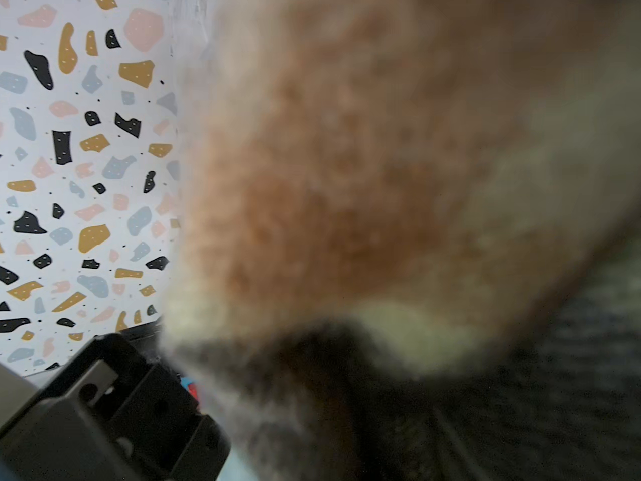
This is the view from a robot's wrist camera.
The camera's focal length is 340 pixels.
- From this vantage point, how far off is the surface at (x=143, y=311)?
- 76.2 centimeters
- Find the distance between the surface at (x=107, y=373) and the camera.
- 12.4 centimeters
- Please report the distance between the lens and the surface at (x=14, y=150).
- 54.2 centimeters
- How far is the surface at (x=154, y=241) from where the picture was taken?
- 71.1 centimeters
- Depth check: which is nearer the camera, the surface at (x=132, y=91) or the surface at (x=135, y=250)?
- the surface at (x=132, y=91)
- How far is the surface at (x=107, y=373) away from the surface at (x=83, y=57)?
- 59.0 centimeters
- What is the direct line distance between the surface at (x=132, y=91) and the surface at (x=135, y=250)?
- 28.6 centimeters
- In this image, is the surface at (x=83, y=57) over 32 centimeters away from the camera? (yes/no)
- yes
